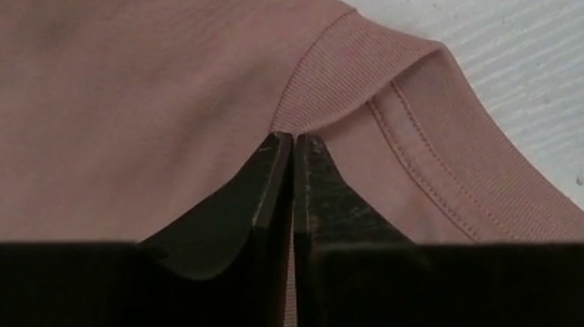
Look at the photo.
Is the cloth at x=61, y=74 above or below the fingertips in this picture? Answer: above
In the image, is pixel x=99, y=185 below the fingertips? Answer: yes
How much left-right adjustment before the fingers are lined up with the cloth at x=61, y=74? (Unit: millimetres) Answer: left: 65
